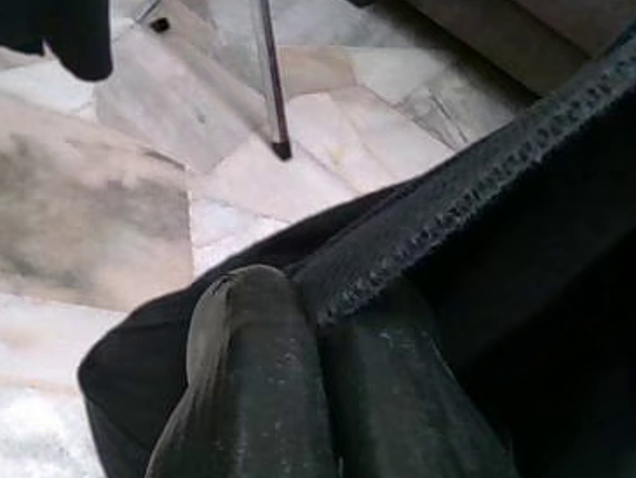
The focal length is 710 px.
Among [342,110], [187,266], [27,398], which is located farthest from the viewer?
[342,110]

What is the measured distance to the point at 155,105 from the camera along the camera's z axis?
1.14m

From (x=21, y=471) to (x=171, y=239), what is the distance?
37.5 centimetres

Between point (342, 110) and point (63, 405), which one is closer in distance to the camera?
point (63, 405)

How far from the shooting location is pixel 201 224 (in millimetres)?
1022

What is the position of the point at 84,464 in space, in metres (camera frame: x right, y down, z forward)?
(-0.262, 0.253, 0.764)

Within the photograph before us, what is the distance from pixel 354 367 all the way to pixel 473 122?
138.4 cm

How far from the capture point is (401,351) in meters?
0.07

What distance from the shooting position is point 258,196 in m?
1.09

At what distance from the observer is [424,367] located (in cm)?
6.7

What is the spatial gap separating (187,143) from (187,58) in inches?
8.42

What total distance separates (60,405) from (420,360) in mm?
810

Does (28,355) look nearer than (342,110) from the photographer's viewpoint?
Yes

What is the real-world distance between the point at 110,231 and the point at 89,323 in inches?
5.95

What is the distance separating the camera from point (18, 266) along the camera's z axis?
880mm

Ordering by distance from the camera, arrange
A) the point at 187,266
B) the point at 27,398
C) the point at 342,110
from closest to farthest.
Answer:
the point at 27,398, the point at 187,266, the point at 342,110

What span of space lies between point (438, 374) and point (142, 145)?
3.476 feet

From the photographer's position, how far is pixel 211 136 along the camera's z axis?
3.739 feet

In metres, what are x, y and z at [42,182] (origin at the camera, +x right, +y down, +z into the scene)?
(-0.392, -0.081, 0.973)

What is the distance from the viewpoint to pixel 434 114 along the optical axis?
1.37 m

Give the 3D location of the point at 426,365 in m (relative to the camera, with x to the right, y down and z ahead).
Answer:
(0.010, 0.012, 0.068)

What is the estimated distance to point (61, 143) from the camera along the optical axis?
1.03 metres
